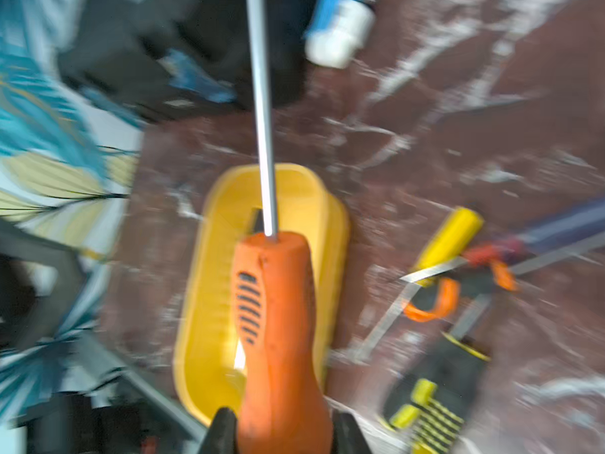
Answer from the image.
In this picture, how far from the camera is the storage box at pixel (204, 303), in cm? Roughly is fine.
39

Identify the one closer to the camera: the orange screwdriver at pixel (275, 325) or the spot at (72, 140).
orange screwdriver at pixel (275, 325)

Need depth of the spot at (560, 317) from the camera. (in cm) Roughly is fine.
24

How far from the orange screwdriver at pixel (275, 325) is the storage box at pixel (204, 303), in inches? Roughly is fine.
14

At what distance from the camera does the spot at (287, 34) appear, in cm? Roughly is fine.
39

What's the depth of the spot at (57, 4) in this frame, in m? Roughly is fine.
0.61

